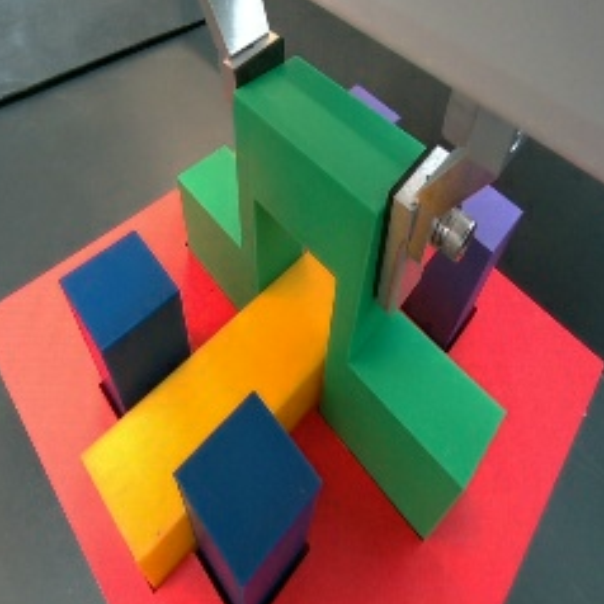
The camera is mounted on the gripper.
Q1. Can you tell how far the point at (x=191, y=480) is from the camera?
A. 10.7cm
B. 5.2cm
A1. A.

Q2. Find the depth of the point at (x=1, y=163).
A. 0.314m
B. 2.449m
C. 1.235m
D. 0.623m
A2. A.

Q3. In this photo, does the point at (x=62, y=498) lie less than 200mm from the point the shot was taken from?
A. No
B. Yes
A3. B.

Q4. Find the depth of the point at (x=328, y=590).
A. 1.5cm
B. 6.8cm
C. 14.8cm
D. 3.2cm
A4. C.

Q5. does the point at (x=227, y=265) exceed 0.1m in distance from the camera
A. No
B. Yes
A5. B.

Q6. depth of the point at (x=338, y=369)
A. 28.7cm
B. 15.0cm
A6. B.

